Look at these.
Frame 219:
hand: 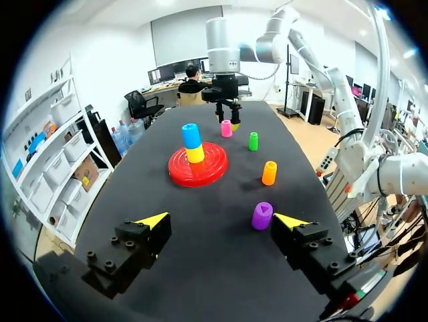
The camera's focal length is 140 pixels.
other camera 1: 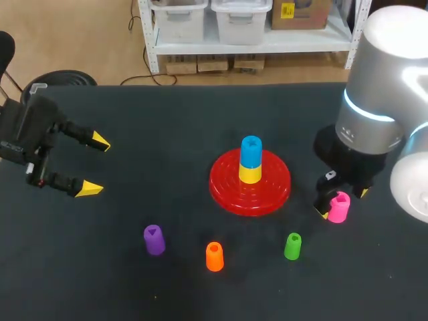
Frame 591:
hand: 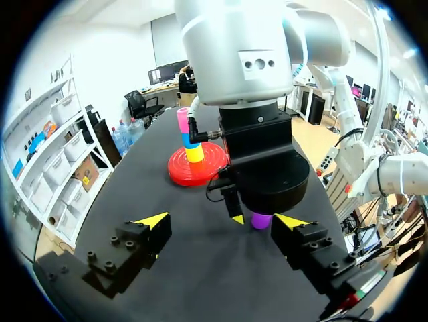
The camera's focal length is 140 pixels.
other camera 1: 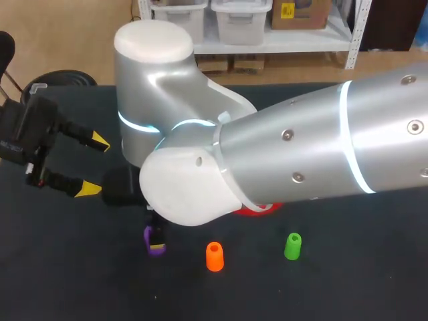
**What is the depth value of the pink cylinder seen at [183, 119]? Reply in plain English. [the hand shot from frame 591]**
The estimated depth of the pink cylinder seen at [183, 119] from the camera is 30.4 cm.

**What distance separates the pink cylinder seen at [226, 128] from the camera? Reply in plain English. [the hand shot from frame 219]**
The pink cylinder seen at [226, 128] is at a depth of 49.7 cm.

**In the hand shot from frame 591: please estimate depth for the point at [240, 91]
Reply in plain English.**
From the lens, the point at [240, 91] is about 9.0 cm away.

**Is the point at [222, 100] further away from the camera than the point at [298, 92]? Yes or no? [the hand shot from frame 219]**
No

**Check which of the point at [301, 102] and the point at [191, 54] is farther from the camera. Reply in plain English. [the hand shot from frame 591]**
In terms of distance to the camera, between the point at [301, 102] and the point at [191, 54] the larger belongs to the point at [301, 102].

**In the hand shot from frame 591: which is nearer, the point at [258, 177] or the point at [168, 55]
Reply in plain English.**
Between the point at [258, 177] and the point at [168, 55], the one more in the foreground is the point at [258, 177].

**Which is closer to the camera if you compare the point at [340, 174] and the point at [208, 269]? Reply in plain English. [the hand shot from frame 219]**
Of the point at [208, 269] and the point at [340, 174], the one nearer the lens is the point at [208, 269].

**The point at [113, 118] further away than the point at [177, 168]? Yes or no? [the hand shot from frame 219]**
Yes

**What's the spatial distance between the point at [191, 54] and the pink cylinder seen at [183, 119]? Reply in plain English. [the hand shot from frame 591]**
Going straight from the point at [191, 54] to the pink cylinder seen at [183, 119] covers 22.6 cm.

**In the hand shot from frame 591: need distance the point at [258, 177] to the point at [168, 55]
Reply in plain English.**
Going straight from the point at [258, 177] to the point at [168, 55] covers 371.1 cm.

